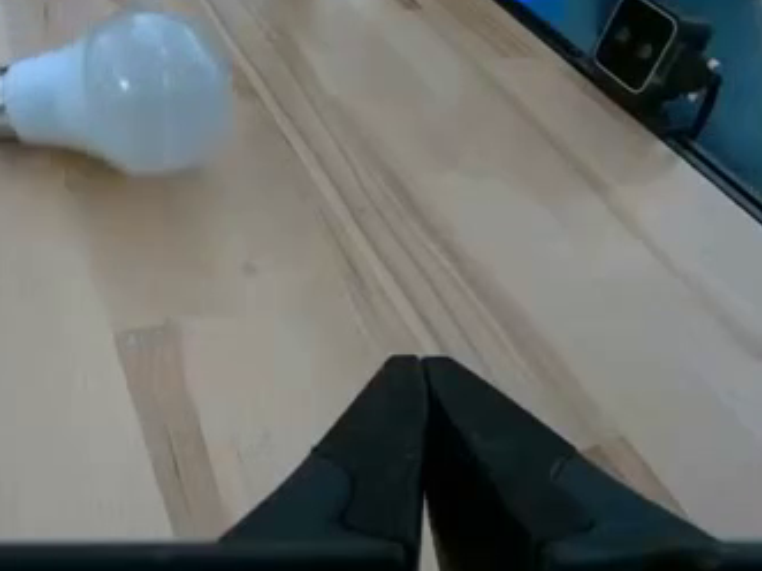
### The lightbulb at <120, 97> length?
7.6 centimetres

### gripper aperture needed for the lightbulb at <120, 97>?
4.7 centimetres

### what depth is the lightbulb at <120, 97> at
24.9 centimetres

